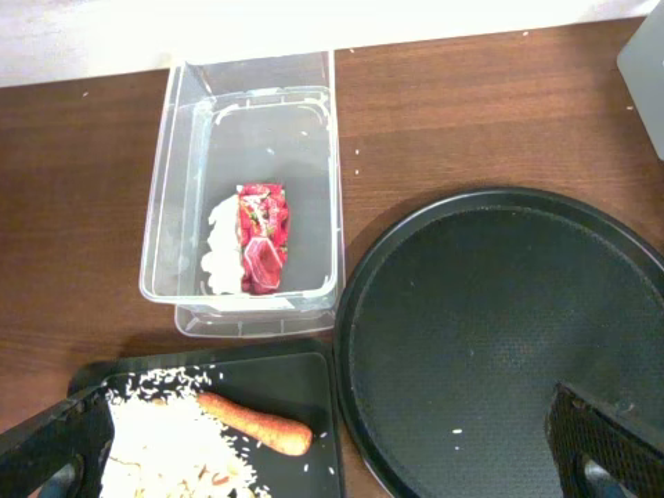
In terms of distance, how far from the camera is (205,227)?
0.543 m

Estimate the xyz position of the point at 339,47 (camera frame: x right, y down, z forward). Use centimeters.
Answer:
(1.1, -28.3, 63.2)

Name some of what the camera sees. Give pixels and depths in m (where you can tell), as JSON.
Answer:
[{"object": "flat black tray", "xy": [303, 376], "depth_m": 0.469}, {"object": "clear tub", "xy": [173, 180]}, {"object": "carrot", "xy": [257, 423], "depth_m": 0.435}, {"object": "red wrapper", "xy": [259, 238], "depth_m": 0.503}]

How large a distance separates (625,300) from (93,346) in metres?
0.582

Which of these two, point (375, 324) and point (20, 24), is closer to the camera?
point (375, 324)

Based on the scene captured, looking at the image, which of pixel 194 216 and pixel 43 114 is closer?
pixel 194 216

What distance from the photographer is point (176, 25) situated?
0.582 metres

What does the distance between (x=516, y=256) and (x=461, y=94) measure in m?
0.232

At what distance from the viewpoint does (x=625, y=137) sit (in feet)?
1.770

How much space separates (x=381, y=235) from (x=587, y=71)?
1.190 ft

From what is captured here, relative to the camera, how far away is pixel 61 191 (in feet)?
1.940

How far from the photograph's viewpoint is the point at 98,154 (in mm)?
608

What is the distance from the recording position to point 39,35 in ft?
1.915

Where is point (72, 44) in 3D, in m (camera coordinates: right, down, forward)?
(-0.351, -0.276, 0.603)

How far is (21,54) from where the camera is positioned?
61.5 cm

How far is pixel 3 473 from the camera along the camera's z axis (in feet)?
0.213

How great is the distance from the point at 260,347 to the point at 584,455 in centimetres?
42.3

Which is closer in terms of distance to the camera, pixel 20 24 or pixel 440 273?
pixel 440 273
